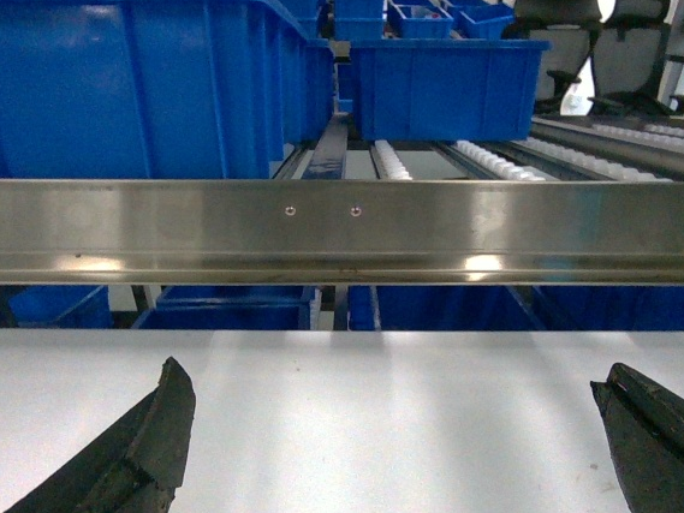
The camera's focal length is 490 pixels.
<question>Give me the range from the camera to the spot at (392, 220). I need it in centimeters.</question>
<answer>43.1</answer>
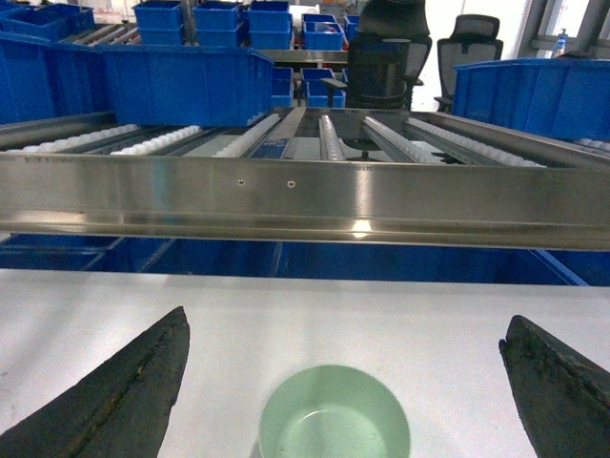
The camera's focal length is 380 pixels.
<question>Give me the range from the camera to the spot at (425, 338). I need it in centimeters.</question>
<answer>44.6</answer>
